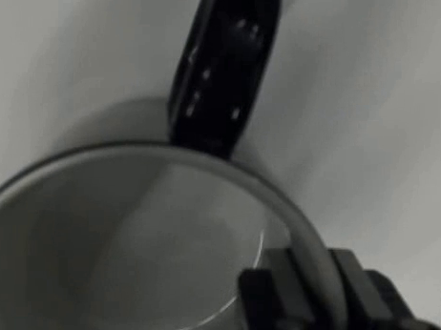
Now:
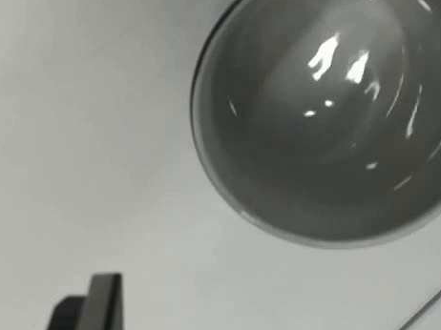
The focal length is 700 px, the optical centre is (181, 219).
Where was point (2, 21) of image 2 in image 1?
out of view
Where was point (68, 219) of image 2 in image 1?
out of view
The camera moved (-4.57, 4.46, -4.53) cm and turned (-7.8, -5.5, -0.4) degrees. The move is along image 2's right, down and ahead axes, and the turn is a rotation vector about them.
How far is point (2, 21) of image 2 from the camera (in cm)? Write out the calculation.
Match in image 1: out of view, so can't triangulate
Depth by eye ≈ 28.9 cm
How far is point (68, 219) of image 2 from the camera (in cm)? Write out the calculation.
Match in image 1: out of view, so can't triangulate
Depth by eye ≈ 31.5 cm
